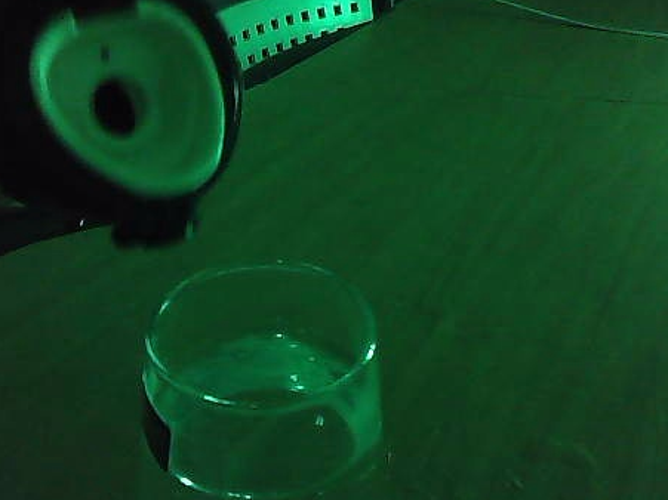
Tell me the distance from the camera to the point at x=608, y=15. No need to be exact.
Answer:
123cm.
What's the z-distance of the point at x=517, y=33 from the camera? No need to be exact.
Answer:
114cm.
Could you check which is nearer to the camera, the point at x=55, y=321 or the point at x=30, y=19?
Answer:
The point at x=30, y=19.
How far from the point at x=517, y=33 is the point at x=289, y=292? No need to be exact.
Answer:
107cm.
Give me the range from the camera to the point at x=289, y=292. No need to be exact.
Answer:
19cm.
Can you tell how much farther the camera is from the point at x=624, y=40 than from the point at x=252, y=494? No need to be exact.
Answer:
95cm.
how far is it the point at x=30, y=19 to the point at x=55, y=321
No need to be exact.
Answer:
41cm.
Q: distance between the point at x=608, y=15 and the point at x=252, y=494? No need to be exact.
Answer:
128cm.
